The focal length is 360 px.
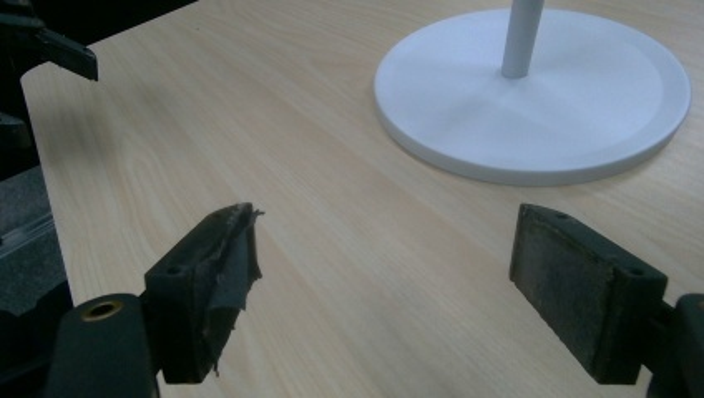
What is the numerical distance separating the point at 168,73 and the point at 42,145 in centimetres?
13.0

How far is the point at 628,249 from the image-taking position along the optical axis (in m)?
0.18

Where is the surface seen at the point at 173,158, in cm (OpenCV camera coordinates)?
(-13.8, -3.1, 27.9)

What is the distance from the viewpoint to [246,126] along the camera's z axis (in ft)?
0.95

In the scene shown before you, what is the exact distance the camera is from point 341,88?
1.003ft

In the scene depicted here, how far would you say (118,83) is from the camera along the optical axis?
0.38m

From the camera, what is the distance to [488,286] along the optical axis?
175mm

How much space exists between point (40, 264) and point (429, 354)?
51.35 inches

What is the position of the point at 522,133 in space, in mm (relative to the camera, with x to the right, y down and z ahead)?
(107, -41, 225)

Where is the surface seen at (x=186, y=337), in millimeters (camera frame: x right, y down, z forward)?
(-30, 26, 66)

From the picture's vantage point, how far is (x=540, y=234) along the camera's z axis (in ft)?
0.29

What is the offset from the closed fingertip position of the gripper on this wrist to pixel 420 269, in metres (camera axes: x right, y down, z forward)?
(0.027, 0.030, 0.074)

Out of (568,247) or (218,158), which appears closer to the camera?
(568,247)

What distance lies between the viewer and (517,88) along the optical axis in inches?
10.00

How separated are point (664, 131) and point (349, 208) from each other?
0.19m

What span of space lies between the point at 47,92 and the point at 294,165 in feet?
1.09

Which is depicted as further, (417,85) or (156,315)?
(417,85)

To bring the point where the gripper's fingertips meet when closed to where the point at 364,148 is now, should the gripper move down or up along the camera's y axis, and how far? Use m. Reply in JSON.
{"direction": "up", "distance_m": 0.042}

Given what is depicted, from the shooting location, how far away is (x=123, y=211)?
24.8cm

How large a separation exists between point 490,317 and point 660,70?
0.720ft

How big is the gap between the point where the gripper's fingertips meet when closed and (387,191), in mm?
113

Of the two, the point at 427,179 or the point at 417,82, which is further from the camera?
the point at 417,82

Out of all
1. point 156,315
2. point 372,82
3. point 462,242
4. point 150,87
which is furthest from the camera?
point 150,87

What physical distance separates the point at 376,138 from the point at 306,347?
0.15 meters

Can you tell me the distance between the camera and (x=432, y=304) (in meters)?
0.17

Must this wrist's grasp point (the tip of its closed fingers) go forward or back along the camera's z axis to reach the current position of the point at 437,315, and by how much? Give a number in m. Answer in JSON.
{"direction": "forward", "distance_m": 0.057}

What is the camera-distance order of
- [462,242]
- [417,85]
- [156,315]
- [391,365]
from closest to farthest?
[156,315], [391,365], [462,242], [417,85]
